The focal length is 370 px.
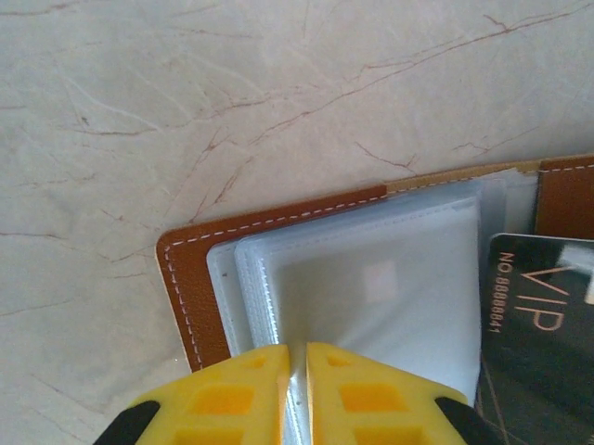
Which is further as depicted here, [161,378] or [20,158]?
[161,378]

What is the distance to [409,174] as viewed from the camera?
95 millimetres

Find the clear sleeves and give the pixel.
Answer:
(371, 287)

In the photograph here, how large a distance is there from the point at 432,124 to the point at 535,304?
52 millimetres

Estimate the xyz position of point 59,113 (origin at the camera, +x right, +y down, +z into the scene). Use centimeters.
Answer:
(-4.5, -2.2, 7.1)

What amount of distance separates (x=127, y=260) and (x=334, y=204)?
2.01 inches

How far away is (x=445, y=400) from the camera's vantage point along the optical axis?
0.205 feet

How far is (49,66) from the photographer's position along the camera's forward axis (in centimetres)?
6.7

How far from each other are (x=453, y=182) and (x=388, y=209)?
24 mm

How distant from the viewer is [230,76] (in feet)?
0.250

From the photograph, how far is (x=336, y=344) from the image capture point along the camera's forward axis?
0.300ft

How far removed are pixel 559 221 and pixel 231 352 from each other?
0.332 ft

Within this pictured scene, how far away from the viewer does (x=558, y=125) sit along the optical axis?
0.102 meters

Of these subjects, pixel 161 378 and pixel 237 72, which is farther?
pixel 161 378

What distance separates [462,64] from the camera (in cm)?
8.8

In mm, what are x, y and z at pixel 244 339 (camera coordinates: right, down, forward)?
(-12, 29, 90)

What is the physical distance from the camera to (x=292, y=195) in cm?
8.9
